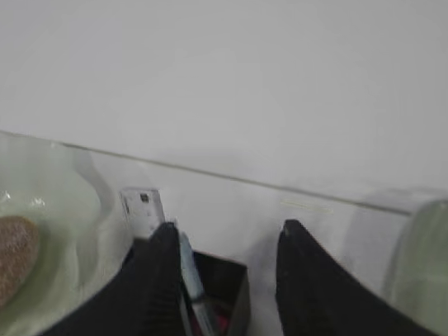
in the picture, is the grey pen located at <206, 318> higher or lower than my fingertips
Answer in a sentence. The grey pen located at <206, 318> is lower in the picture.
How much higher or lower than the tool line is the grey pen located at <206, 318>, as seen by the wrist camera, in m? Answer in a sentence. To bring the jaws onto the grey pen located at <206, 318> vertically in the wrist view, the gripper should travel 0.119 metres down.
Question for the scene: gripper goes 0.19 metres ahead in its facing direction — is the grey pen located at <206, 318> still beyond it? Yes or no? no
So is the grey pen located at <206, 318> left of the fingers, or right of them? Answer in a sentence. The grey pen located at <206, 318> is positioned to the gripper's left.
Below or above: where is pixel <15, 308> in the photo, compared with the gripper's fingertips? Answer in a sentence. In the photo, pixel <15, 308> is below the gripper's fingertips.
